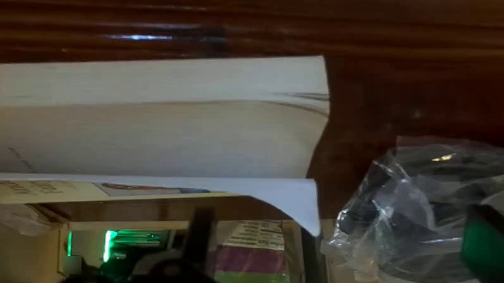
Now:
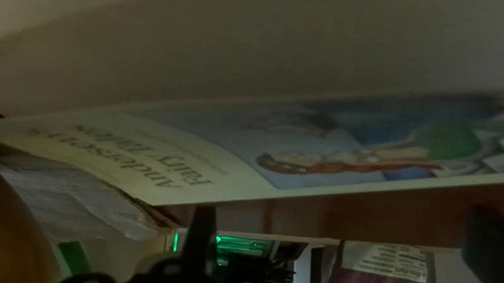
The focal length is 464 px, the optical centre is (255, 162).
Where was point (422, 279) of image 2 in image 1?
[280, 248]
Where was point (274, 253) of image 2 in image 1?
[171, 243]
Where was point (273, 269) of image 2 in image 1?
hidden
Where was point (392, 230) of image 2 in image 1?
[239, 209]
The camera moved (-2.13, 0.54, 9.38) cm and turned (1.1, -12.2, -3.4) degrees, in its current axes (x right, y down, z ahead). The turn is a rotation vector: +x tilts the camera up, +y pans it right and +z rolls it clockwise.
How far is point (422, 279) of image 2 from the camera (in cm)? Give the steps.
Match in image 1: (280, 248)
Lens distortion: small
Corrected for the turn = (280, 248) rotated by (-1.1, 12.2, 3.4) degrees = (376, 265)
Disparity in x = 376 − 422 = -46 px
Pixels from centre = 376 − 255 = 121 px
Depth = (focal length × move right − pixels from centre × move ahead) ÷ disparity = (464 × (-2.13) − 121 × 9.38) ÷ (-46) = (-988.32 − 1134.98) ÷ (-46) = -2123.3 ÷ (-46) = 46.2 cm
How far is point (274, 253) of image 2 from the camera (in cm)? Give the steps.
Match in image 1: (171, 243)
Lens distortion: small
Corrected for the turn = (171, 243) rotated by (-1.1, 12.2, 3.4) degrees = (266, 249)
Disparity in x = 266 − 274 = -8 px, too small to triangulate
Estimated depth ≈ 129.2 cm
